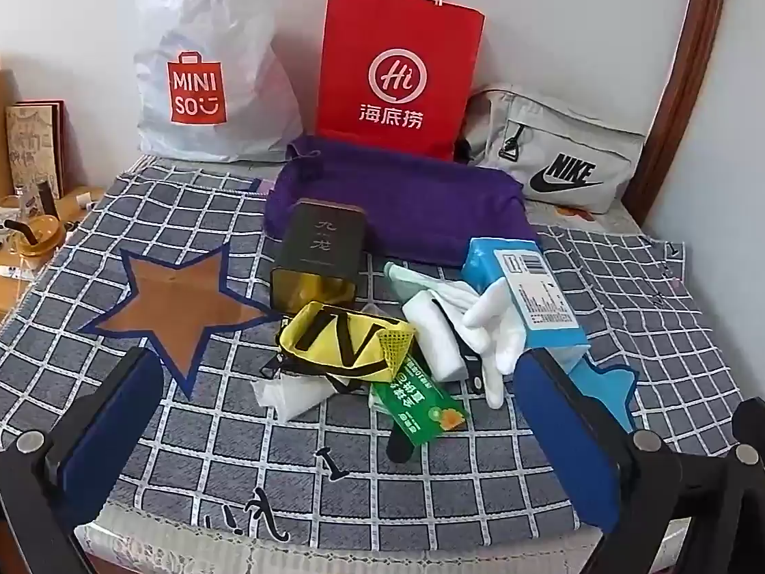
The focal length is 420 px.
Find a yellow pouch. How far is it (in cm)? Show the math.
Location: (348, 344)
Opposite edges: (283, 329), (405, 357)
Apparent size = √((405 − 283)² + (357 − 329)²) = 125 px
True size ≈ 10.5 cm
Depth = focal length × true size / apparent size = 420 × 10.5 / 125 = 35.3 cm
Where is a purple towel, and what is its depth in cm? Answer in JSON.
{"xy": [423, 208], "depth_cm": 58.8}
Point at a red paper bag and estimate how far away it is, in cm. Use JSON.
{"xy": [397, 63], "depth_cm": 57.4}
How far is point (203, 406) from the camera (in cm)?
31.3
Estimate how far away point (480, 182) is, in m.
0.642
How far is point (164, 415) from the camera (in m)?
0.299
